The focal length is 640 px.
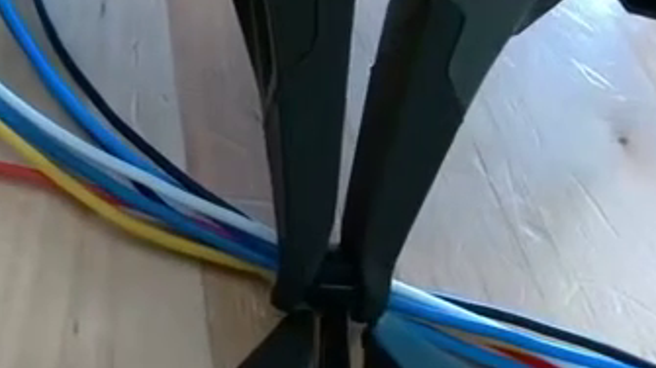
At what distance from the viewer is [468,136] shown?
0.156 m

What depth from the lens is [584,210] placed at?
5.91 inches

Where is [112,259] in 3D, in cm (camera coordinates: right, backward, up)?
(-4.0, -11.4, -1.4)

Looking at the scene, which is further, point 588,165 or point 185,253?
point 588,165

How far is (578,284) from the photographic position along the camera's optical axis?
0.448ft

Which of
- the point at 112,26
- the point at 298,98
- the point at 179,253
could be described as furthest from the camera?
the point at 112,26

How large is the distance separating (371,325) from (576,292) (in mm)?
59

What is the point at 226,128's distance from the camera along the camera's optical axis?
0.139m

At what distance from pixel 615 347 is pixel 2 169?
12.7 cm

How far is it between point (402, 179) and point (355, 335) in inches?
1.21

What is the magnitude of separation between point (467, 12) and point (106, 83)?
8.0 centimetres

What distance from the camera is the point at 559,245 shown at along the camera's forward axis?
5.58 inches

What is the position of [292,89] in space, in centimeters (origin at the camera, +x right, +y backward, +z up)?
(-0.6, -9.8, 1.4)

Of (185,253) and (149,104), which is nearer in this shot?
(185,253)

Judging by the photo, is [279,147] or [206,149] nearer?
[279,147]

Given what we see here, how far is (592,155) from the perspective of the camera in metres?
0.162

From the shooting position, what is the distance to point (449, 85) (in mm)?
101

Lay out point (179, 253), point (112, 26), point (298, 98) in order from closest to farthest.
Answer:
point (298, 98)
point (179, 253)
point (112, 26)

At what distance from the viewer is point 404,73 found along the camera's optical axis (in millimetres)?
101

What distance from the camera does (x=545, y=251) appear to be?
0.140 metres

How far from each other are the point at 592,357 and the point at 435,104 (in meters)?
0.061

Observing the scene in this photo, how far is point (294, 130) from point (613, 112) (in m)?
0.110

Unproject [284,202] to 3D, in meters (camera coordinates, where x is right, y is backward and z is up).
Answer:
(-0.007, -0.099, -0.003)
